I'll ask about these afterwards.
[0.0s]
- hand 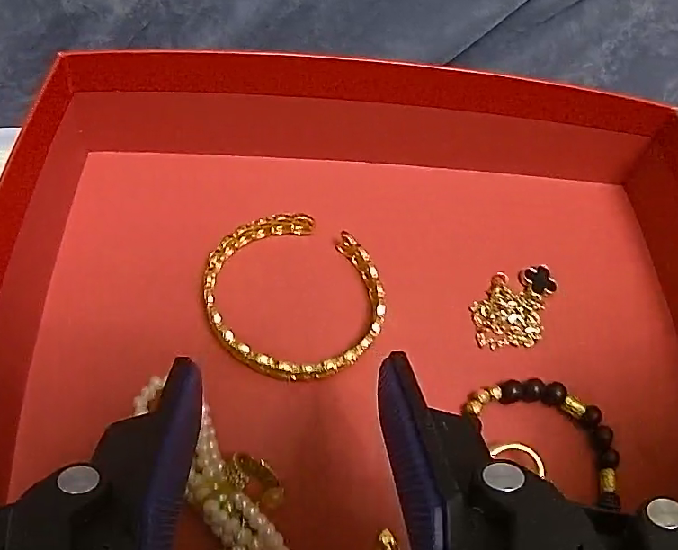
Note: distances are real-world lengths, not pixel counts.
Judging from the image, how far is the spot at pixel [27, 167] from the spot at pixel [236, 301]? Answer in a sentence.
The straight-line distance between the spot at pixel [27, 167] and the spot at pixel [236, 301] is 8 cm.

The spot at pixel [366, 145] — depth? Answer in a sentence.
The spot at pixel [366, 145] appears at a camera distance of 21 cm.

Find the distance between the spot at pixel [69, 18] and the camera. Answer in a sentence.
The range from the camera to the spot at pixel [69, 18] is 52 cm.

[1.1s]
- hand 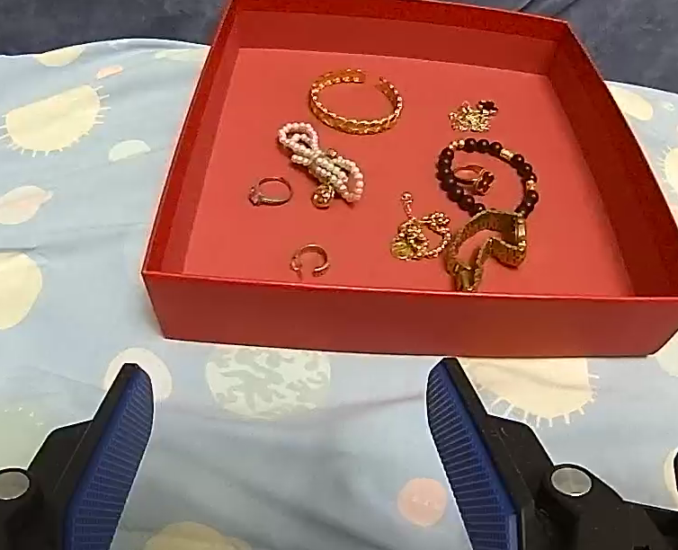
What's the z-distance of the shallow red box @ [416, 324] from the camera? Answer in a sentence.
Looking through the camera, the shallow red box @ [416, 324] is about 22 cm away.

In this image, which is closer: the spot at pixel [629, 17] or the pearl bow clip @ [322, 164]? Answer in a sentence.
Of the pearl bow clip @ [322, 164] and the spot at pixel [629, 17], the one nearer the lens is the pearl bow clip @ [322, 164].

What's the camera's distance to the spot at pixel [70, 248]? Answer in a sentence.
Along the camera's viewing axis, the spot at pixel [70, 248] is 25 cm out.

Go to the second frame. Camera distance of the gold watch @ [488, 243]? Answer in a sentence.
The gold watch @ [488, 243] has a depth from the camera of 27 cm.

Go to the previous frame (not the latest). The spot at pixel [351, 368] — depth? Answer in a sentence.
Along the camera's viewing axis, the spot at pixel [351, 368] is 17 cm out.

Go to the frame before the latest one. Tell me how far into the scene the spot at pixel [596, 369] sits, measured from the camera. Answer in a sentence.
The estimated depth of the spot at pixel [596, 369] from the camera is 18 cm.

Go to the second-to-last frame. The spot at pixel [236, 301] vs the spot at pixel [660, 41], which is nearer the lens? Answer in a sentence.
In the comparison between the spot at pixel [236, 301] and the spot at pixel [660, 41], the closer to the camera is the spot at pixel [236, 301].

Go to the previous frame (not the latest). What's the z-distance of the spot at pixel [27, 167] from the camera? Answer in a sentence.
From where the picture was taken, the spot at pixel [27, 167] is about 15 cm away.

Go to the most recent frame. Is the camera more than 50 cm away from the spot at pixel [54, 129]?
no

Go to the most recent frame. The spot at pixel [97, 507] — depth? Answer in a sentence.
From the look of it, the spot at pixel [97, 507] is 8 cm from the camera.

